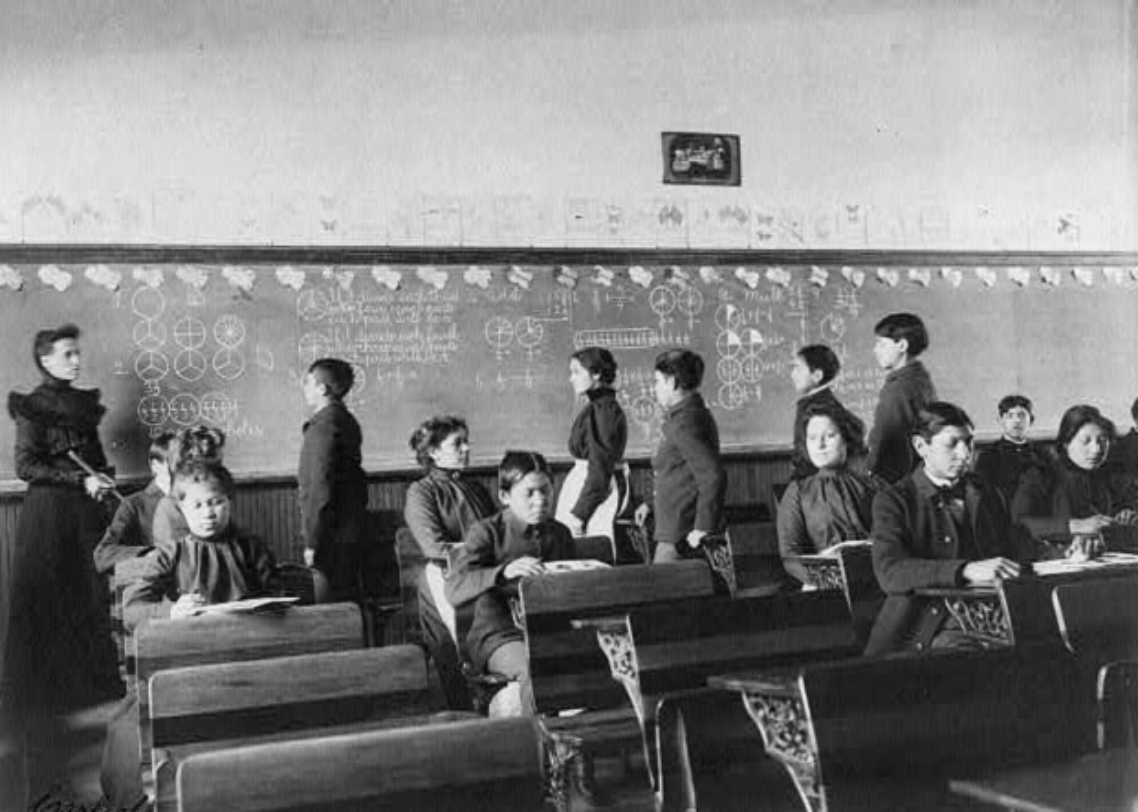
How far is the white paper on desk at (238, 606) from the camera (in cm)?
299.8
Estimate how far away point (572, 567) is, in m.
3.59
